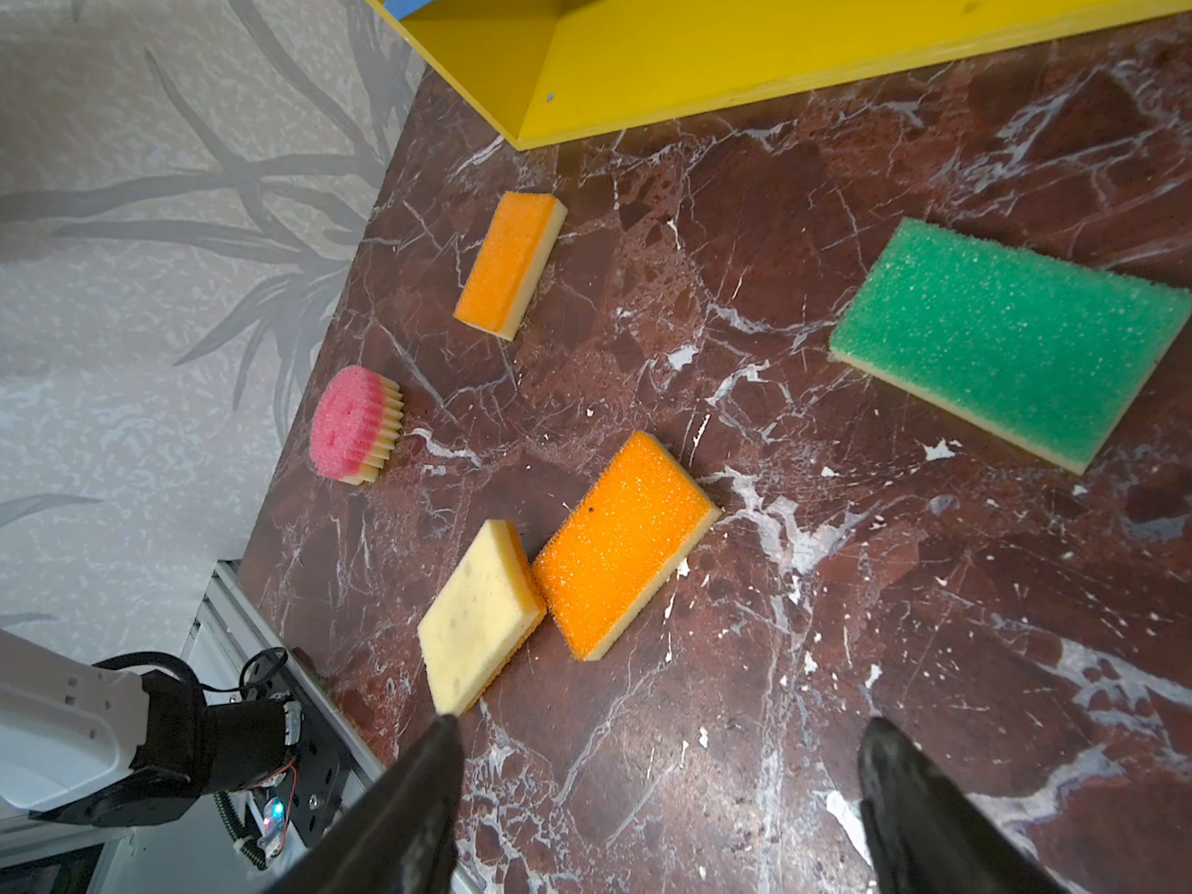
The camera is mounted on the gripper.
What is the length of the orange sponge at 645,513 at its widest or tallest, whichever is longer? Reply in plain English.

11.5 centimeters or so.

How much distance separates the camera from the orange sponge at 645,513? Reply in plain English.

28.9 centimeters from the camera.

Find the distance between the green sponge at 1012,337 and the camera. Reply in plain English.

Around 21.0 centimeters.

